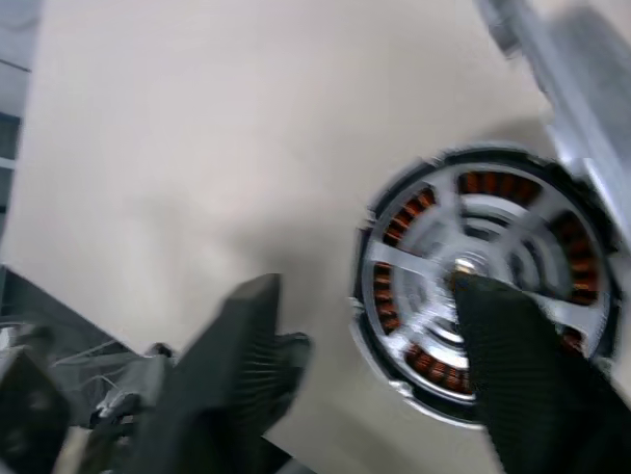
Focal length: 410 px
Operator: What depth would a depth sensor at the camera report for the surface at x=530, y=252? In centimeters, please. No need to be exact. Number only.
Robot: 12
Operator: Where along the depth axis is the surface at x=491, y=168, counting from the camera? In centimeters, please. No need to be exact. Number only.
Robot: 13
Operator: Checking: how far is the surface at x=522, y=190 from my camera right now? In centimeters, please. No need to be exact. Number only.
Robot: 12
Operator: Depth ordering question: the surface at x=509, y=156 in front of the surface at x=263, y=281 relative to the camera? (Y/N)
Robot: N
